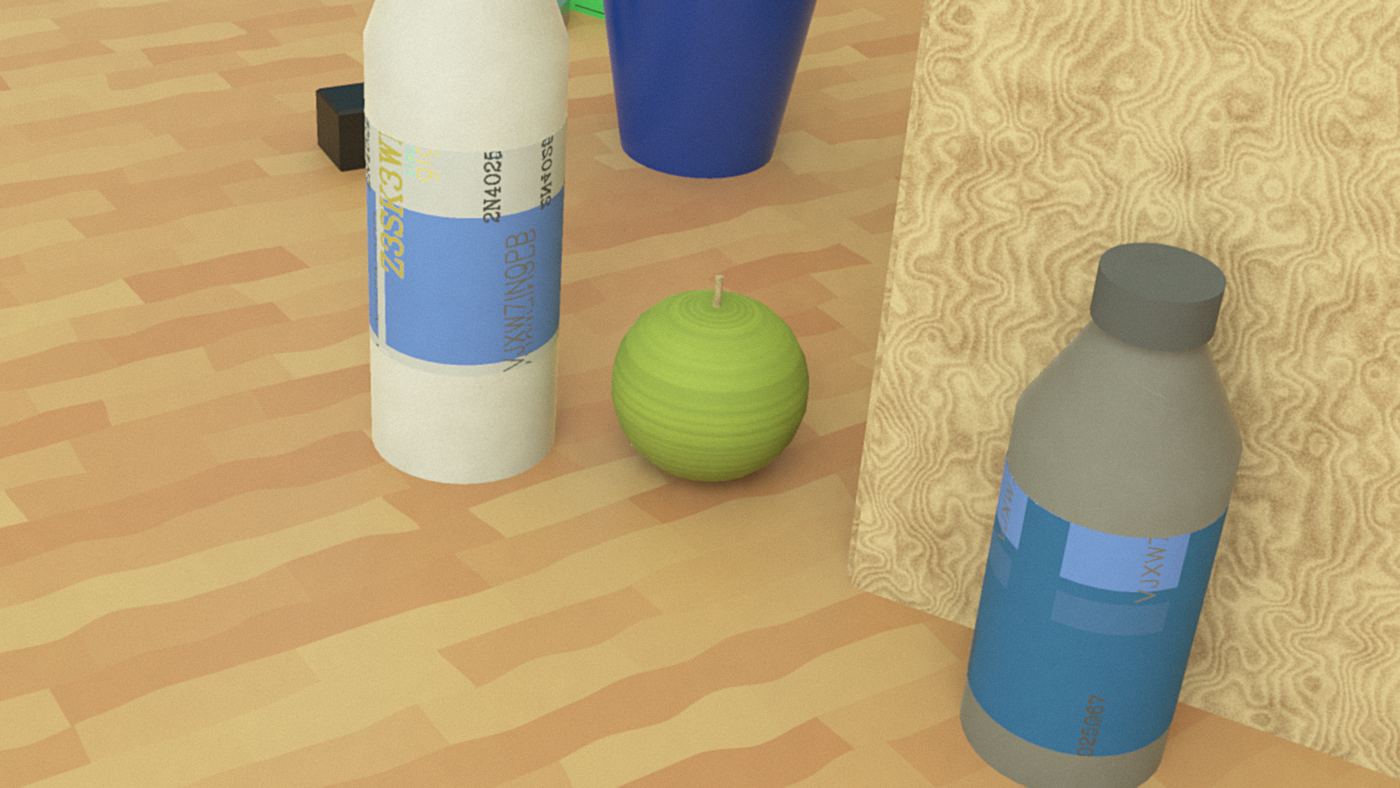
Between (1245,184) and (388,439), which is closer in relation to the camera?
(1245,184)

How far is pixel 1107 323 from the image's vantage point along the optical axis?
459mm

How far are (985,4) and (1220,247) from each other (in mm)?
84

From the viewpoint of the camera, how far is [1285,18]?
1.475 feet

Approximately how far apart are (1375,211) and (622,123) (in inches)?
16.50

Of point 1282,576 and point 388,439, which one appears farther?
point 388,439

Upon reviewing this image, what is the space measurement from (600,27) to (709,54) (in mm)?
191

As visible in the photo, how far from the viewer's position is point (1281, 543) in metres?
0.512

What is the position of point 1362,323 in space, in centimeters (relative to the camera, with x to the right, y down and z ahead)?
(16.2, -1.7, 47.4)

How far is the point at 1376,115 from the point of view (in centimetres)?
45.0

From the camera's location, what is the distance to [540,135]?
1.851 feet

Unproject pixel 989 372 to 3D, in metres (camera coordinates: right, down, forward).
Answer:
(0.079, -0.006, 0.529)

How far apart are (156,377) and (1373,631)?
395 millimetres

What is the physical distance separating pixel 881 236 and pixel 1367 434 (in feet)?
1.051

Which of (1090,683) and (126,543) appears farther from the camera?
(126,543)

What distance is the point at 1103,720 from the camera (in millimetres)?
498

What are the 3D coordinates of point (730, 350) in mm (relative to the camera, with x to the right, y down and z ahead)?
(9, -13, 593)

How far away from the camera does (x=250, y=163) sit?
0.800 metres

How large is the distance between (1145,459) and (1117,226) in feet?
0.218

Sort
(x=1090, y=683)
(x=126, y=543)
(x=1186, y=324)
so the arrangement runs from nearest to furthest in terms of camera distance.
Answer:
(x=1186, y=324)
(x=1090, y=683)
(x=126, y=543)

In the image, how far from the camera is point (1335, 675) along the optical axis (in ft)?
1.713

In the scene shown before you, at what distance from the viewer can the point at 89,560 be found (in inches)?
22.39

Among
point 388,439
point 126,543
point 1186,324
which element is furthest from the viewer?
point 388,439
